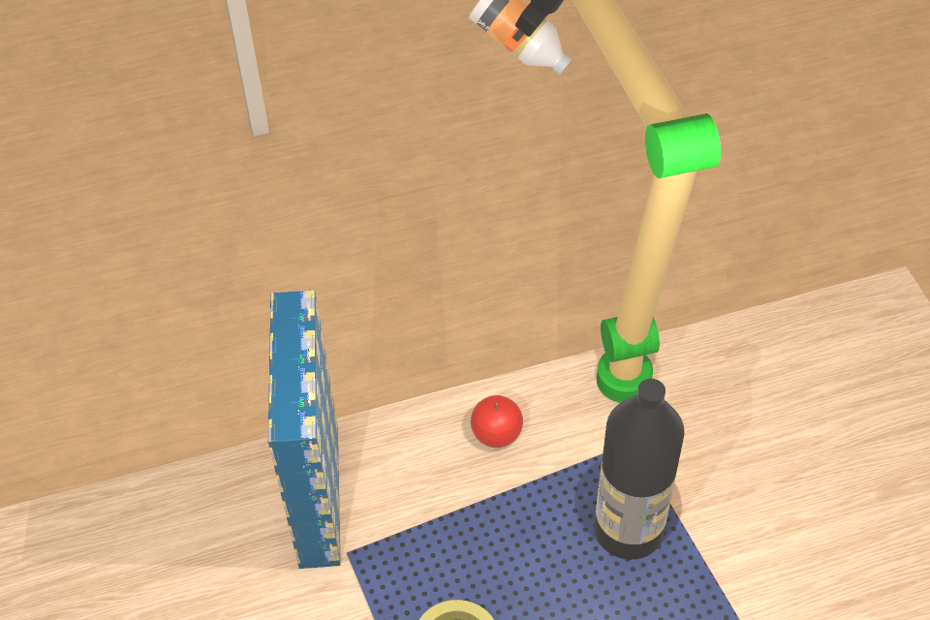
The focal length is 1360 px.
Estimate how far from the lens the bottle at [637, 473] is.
It's 1.53 m away.
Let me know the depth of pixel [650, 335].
1.75 m from the camera.
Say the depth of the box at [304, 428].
Roughly 1.47 m.
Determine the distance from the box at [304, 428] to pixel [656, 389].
My estimate is 0.38 m.
